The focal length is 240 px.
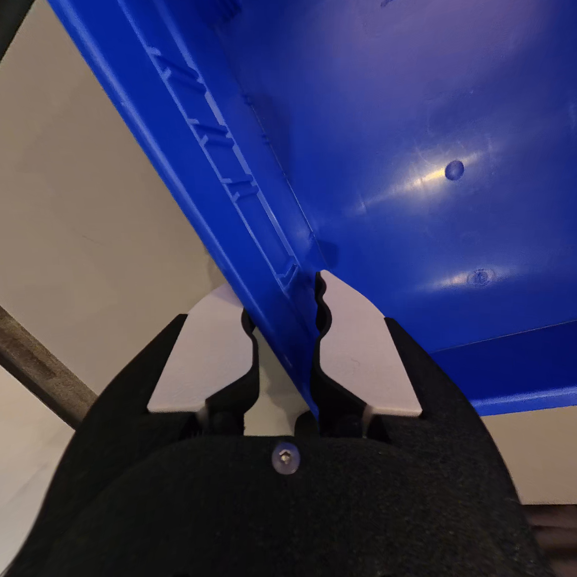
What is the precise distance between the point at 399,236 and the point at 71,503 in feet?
0.609

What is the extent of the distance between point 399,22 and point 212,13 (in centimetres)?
9.6

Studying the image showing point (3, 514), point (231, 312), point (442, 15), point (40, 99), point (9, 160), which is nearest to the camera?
point (231, 312)

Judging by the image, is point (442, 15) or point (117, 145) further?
point (117, 145)

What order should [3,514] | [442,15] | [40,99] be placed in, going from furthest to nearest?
1. [3,514]
2. [40,99]
3. [442,15]

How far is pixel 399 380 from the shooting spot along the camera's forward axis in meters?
0.070

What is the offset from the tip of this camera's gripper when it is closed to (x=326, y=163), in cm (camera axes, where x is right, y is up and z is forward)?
(2.5, 7.2, 1.2)

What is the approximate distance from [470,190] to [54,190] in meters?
0.317

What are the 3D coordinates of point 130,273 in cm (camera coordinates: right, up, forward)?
(-15.1, 1.5, 23.0)

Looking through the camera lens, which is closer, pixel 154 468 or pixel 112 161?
pixel 154 468

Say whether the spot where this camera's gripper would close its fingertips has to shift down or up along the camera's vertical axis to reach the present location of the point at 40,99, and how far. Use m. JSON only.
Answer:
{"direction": "up", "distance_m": 0.128}

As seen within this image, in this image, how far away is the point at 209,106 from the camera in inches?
4.37

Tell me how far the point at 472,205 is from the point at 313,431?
9.66 inches

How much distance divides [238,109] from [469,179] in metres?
0.140

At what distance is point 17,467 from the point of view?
5.321 ft

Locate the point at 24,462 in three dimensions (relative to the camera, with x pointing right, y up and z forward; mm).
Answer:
(-1799, -1189, 1650)

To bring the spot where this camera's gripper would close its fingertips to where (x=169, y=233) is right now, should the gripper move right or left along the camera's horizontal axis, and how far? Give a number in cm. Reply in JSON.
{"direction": "left", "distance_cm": 9.8}

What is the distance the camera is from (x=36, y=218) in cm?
22.4

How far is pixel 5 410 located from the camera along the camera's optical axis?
1.676 metres

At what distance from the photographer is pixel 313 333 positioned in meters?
0.141

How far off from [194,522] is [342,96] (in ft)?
0.611

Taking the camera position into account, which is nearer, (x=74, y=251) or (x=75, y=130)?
(x=75, y=130)

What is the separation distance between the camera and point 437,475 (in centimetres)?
4.8

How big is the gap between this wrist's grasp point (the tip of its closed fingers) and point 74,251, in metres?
0.225

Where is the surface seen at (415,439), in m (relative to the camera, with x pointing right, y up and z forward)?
(0.030, -0.035, 0.057)

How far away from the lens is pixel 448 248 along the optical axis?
0.164m

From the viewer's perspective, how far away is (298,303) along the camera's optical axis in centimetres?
13.2
